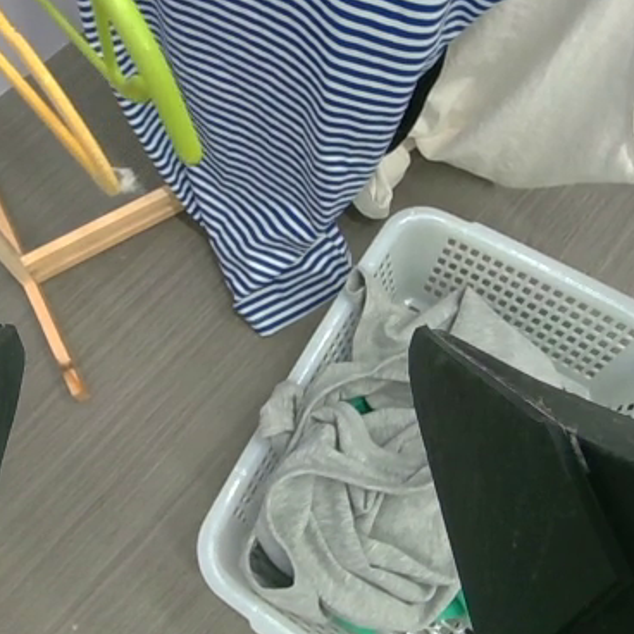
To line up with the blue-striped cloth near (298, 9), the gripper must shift right.
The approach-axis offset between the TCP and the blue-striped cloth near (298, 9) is 0.310 m.
